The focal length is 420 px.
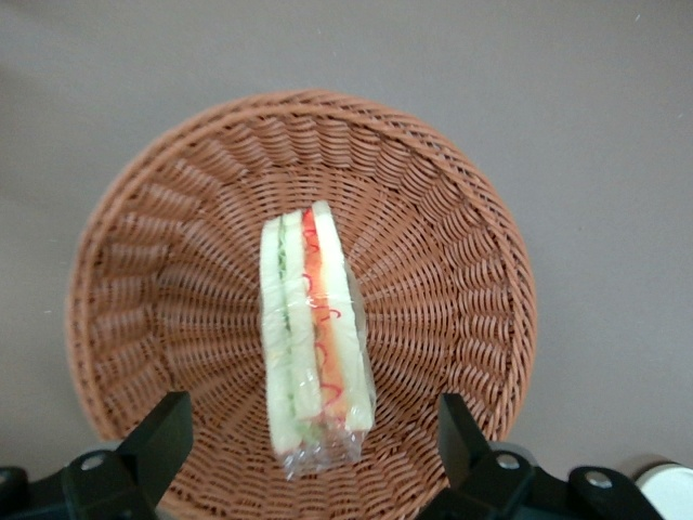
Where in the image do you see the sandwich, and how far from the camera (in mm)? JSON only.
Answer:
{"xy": [315, 342], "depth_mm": 204}

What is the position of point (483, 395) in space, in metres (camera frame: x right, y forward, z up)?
(0.090, 0.280, -0.087)

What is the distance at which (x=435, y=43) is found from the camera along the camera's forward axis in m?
0.30

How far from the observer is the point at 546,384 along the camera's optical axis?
0.33 metres

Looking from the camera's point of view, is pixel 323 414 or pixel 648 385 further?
pixel 648 385

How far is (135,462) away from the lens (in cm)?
11.1

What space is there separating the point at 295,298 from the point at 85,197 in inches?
7.75

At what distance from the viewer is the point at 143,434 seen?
0.12 m

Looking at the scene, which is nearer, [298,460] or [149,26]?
[298,460]

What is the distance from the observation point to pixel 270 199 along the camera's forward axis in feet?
0.97

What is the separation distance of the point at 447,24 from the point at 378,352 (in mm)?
243

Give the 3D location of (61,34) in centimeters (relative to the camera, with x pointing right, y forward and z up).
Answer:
(-20.2, 29.3, 16.2)

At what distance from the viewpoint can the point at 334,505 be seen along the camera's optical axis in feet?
0.95

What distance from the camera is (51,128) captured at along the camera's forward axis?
0.975 feet

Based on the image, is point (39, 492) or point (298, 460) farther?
point (298, 460)

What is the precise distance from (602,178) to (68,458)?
0.46 meters

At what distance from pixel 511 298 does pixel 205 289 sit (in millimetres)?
208

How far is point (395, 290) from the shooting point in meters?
0.30
